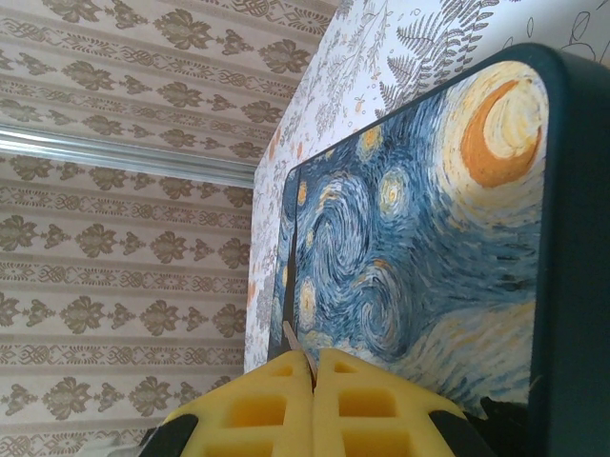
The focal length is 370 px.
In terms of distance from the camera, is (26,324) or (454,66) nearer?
(454,66)

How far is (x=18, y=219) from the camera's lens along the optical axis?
0.687m

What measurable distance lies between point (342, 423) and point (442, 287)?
3.7 cm

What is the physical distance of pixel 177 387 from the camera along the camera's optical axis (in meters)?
0.697

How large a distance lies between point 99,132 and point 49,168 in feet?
0.416

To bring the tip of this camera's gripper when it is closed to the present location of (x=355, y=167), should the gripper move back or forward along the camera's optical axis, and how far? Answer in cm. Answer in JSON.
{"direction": "forward", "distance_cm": 3.8}

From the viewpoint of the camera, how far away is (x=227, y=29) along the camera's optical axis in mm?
477

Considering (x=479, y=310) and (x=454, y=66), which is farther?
(x=454, y=66)

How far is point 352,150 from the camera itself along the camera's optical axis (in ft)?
0.444

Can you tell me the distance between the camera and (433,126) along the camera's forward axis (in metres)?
0.090

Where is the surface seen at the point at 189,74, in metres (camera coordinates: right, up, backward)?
(-0.180, 0.233, -0.560)

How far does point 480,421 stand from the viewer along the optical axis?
6.7 centimetres

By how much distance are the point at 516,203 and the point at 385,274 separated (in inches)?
1.78

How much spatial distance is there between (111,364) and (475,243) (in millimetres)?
757

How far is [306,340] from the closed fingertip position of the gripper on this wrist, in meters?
0.062

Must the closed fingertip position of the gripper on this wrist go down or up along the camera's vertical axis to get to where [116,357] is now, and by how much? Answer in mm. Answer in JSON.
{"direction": "down", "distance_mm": 202}

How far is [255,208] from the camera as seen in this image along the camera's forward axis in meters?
0.719

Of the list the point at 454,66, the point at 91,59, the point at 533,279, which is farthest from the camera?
the point at 91,59

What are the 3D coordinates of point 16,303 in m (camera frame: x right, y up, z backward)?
(-0.516, -0.133, -0.651)

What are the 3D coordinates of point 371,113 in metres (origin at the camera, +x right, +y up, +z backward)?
(0.050, 0.090, -0.291)

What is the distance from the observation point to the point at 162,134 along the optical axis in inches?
28.49

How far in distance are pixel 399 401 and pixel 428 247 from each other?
3.6 cm

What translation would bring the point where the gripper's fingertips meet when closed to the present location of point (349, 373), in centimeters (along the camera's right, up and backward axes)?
(0.8, 0.5, 1.5)

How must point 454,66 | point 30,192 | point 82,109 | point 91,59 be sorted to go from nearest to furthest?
point 454,66, point 91,59, point 82,109, point 30,192

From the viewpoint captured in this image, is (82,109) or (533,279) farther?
(82,109)

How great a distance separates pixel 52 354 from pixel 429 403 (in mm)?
773

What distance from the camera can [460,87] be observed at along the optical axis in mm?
83
